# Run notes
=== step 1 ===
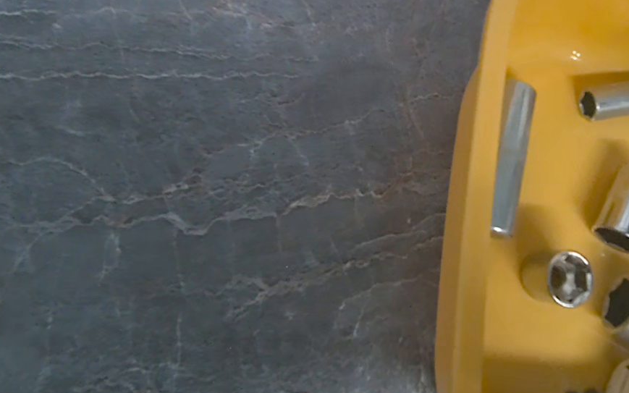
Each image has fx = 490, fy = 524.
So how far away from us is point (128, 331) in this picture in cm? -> 15.7 centimetres
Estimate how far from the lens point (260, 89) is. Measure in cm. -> 16.4 centimetres
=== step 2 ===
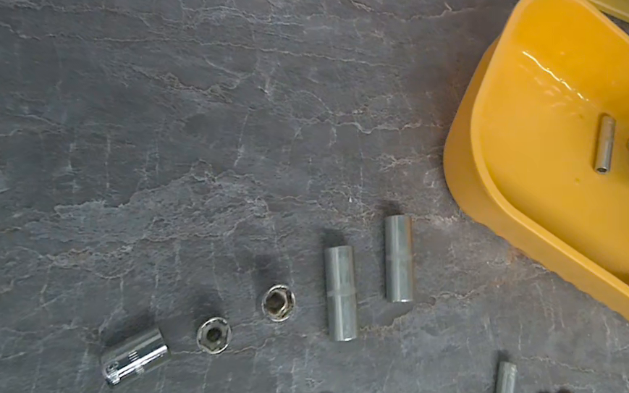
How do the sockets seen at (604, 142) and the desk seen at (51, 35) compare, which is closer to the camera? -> The desk
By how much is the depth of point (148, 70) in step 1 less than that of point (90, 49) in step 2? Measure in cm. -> 12.4 centimetres
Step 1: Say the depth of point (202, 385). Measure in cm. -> 15.5 centimetres
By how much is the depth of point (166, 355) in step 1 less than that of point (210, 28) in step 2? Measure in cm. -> 14.8 centimetres
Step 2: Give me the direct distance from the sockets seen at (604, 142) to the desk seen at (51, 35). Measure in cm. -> 36.3 centimetres
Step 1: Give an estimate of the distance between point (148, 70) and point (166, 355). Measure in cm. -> 7.9 centimetres
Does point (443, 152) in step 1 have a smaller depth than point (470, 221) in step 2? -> Yes
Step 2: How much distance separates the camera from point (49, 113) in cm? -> 28.1 centimetres
